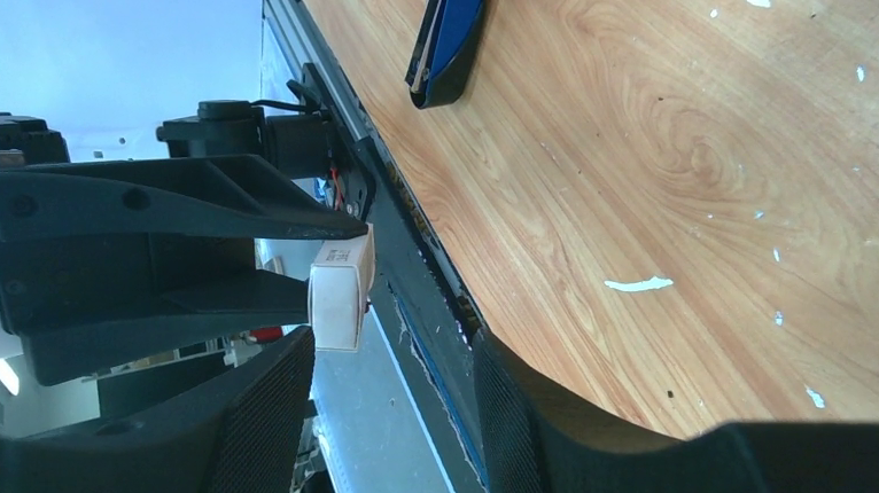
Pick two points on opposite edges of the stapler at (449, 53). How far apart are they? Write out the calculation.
True size ≈ 3.5 cm
Endpoints: (416, 43), (475, 61)
Size in pixels = √((475 − 416)² + (61 − 43)²) = 62 px
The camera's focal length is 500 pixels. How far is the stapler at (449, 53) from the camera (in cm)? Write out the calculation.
Distance = focal length × true size ÷ size in pixels = 500 × 3.5 ÷ 62 = 28.2 cm
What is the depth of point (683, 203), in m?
0.183
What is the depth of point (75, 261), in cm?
18.3
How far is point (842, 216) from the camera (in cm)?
14.0
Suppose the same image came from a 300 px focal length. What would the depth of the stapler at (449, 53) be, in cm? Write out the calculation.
Distance = focal length × true size ÷ size in pixels = 300 × 3.5 ÷ 62 = 16.9 cm
